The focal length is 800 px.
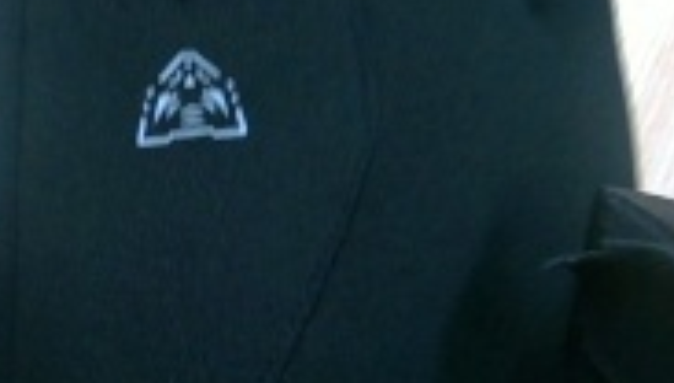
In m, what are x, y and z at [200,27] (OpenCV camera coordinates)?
(-0.023, -0.027, 0.131)

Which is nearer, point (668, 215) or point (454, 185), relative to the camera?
point (668, 215)

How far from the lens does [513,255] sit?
0.13m

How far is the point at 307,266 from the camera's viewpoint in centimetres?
11.8

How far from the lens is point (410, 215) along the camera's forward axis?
0.13 meters

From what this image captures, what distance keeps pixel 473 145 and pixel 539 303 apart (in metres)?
0.03

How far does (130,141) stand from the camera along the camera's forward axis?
0.388 ft

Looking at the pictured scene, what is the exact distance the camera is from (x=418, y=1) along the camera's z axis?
0.483 ft

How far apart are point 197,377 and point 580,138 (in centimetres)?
7.8

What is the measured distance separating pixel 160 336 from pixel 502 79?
0.07 m

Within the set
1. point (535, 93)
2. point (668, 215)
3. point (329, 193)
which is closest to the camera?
point (668, 215)

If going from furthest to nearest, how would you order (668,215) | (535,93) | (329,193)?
(535,93), (329,193), (668,215)

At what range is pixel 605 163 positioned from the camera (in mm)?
144

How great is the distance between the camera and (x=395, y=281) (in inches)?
4.80

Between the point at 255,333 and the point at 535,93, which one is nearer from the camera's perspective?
the point at 255,333

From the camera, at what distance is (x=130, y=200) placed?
0.374ft

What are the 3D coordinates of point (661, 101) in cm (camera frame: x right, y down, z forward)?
(6.0, -1.7, 16.5)

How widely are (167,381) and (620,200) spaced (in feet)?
0.20

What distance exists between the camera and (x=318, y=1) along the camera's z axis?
0.461 ft

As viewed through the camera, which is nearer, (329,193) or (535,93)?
(329,193)

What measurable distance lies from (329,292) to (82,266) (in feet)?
0.12

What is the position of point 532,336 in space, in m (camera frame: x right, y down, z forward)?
(0.028, 0.022, 0.124)
